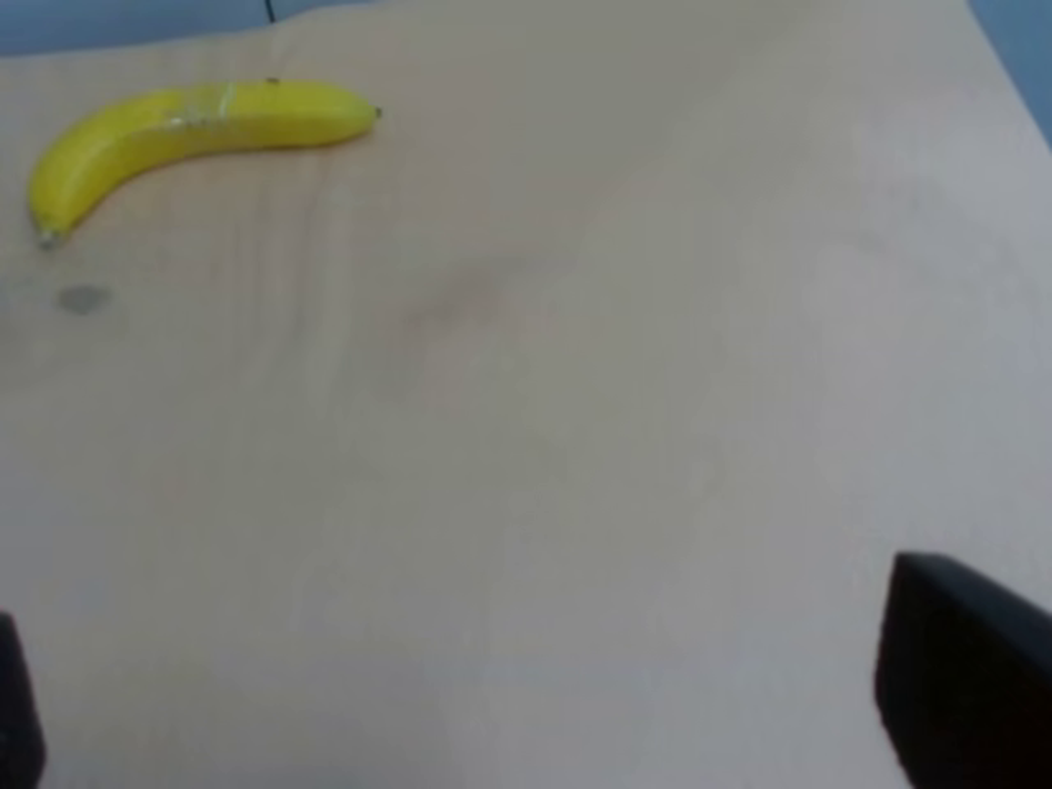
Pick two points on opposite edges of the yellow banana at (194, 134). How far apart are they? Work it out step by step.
Physical span ≈ 16.6 cm
Opposite edges: (30, 193), (334, 85)
Span in pixels = √((334 - 30)² + (193 - 85)²) = 323 px
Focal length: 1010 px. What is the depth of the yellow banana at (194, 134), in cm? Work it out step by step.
Distance from the camera = focal length × physical span / span in pixels = 1010 × 16.6 / 323 = 51.9 cm
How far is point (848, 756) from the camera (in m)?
0.36
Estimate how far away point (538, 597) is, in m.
0.40
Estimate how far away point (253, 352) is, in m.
0.48
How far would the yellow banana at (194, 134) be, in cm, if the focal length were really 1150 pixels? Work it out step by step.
Distance from the camera = focal length × physical span / span in pixels = 1150 × 16.6 / 323 = 59.1 cm
